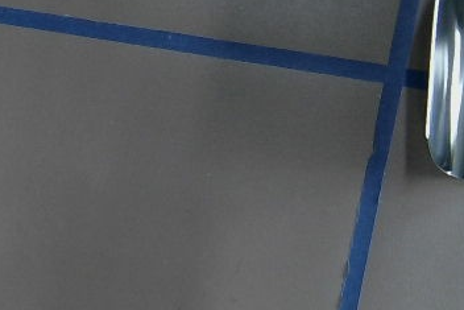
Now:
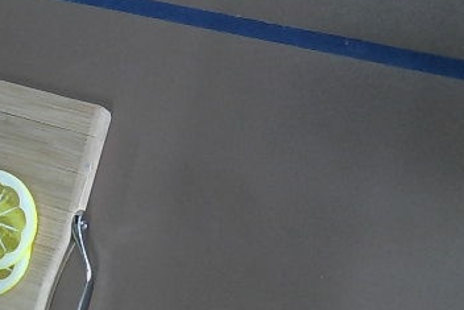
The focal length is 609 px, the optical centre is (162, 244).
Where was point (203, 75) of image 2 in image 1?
[37, 75]
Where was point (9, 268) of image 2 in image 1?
out of view
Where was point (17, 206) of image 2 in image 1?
out of view
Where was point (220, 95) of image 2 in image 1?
[56, 94]
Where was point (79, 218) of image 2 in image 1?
out of view
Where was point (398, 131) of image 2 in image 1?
[223, 118]
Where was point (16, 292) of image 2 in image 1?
out of view
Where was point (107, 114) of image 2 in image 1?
out of view
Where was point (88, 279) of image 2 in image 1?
out of view
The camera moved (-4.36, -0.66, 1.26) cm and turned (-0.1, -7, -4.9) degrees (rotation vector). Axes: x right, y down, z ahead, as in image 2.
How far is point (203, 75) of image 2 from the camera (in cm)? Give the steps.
Match in image 1: (37, 75)
Lens distortion: small
Corrected for the turn = (37, 75) rotated by (0.1, 7, 4.9) degrees = (127, 70)
Disparity in x = 127 - 203 = -76 px
Pixels from centre = 127 - 162 = -35 px
Depth = (focal length · move right - pixels from centre · move ahead) / disparity = (609 · (-4.36) - (-35) · 1.26) / (-76) = (-2655.24 - (-44.1)) / (-76) = -2611.14 / (-76) = 34.4 cm
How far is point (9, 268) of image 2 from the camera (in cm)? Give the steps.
Match in image 1: out of view, so can't triangulate
Estimated depth ≈ 35.2 cm
